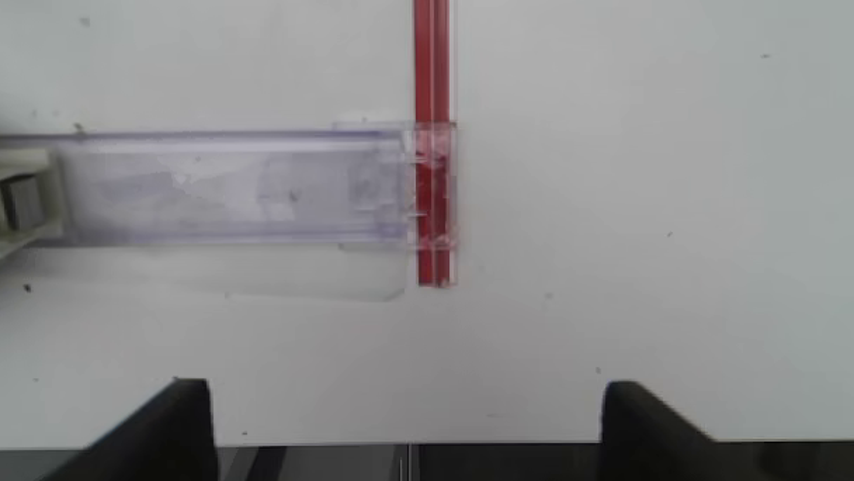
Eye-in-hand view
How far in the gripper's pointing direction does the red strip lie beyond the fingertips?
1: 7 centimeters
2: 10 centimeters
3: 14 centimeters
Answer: 2
